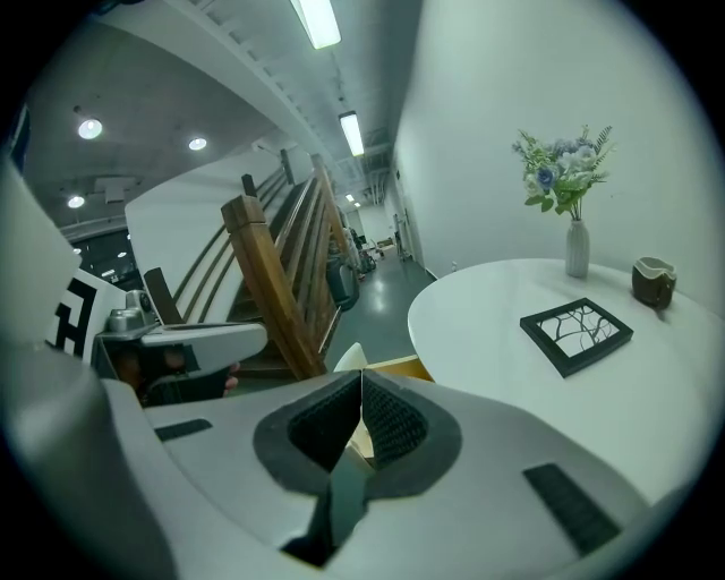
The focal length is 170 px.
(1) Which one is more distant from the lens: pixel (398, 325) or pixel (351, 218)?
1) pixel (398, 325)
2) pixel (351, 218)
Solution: 2
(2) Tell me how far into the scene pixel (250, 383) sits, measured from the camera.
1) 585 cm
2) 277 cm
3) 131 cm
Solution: 3
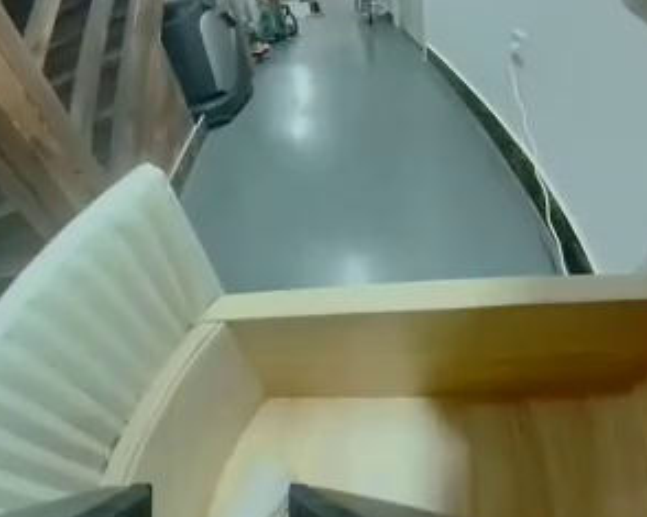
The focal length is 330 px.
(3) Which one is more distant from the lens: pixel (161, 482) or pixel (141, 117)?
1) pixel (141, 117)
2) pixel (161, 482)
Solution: 1
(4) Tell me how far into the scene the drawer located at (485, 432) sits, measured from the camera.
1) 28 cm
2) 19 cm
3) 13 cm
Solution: 2
